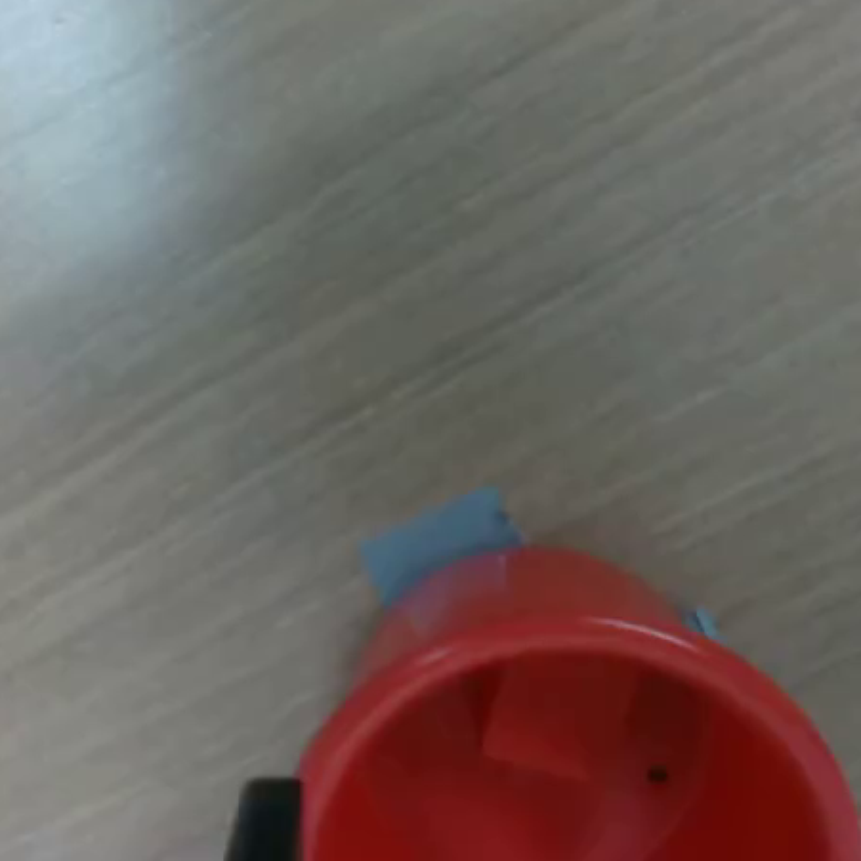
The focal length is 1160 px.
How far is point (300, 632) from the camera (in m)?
0.261
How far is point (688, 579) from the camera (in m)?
0.257
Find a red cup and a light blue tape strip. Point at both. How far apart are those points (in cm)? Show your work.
Red cup: at (537, 713), depth ≈ 23.3 cm
Light blue tape strip: at (464, 527), depth ≈ 25.6 cm
Gap in the image plane ≈ 3.7 cm
Depth gap = 25.6 - 23.3 = 2.3 cm
Straight-line distance = √(gap in the image plane² + depth gap²) = √(3.7² + 2.3²) = 4.4 cm
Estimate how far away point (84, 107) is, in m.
0.245
